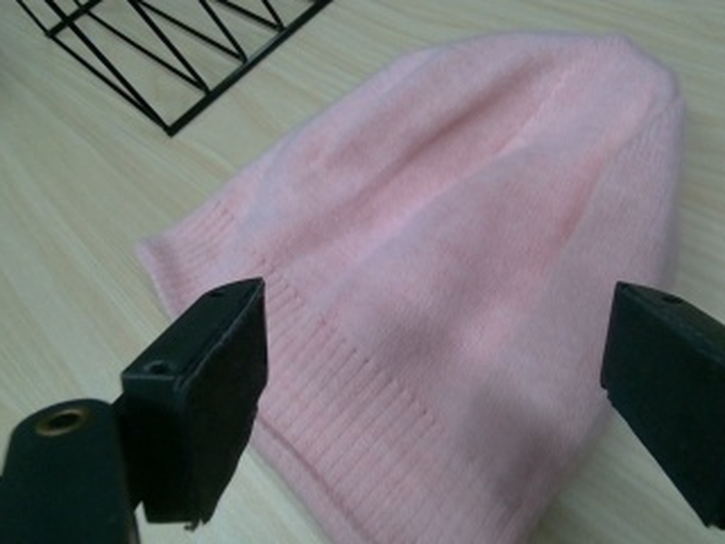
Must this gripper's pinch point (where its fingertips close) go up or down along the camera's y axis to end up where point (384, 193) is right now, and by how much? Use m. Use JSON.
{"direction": "up", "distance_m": 0.039}

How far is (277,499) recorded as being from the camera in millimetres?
180

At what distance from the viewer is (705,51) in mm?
216

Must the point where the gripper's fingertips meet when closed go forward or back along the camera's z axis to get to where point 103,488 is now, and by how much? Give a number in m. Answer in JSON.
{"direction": "back", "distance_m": 0.059}

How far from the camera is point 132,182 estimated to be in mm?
282

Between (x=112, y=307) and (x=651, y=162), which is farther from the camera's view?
(x=112, y=307)

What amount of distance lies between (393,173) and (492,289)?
0.215 ft

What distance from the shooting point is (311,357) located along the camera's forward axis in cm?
17.9

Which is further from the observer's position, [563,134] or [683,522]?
[563,134]

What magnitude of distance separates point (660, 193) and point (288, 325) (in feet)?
0.457

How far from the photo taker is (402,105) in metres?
0.202

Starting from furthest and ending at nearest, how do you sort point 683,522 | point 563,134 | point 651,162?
point 563,134 → point 651,162 → point 683,522

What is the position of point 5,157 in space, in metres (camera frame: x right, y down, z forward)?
(-0.230, -0.074, 0.328)

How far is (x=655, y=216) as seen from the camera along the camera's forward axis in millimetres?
158

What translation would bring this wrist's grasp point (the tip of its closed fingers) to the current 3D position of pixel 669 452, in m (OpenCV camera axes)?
(0.035, 0.022, -0.036)

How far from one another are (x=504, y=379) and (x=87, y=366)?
7.40 inches

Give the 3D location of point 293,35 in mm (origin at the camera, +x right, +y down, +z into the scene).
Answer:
(-42, -146, 305)

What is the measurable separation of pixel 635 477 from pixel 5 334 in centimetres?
28.8

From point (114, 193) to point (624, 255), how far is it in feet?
0.853

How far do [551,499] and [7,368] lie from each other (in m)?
0.250

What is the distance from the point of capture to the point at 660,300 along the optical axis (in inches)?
3.32

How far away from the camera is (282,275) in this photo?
203mm

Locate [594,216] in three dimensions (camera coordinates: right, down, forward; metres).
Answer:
(0.079, -0.019, 0.164)

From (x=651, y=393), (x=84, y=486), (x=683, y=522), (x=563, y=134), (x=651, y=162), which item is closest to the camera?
(x=84, y=486)

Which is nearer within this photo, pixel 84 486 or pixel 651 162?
pixel 84 486

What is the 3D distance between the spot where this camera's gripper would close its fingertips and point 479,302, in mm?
66

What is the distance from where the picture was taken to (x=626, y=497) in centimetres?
14.8
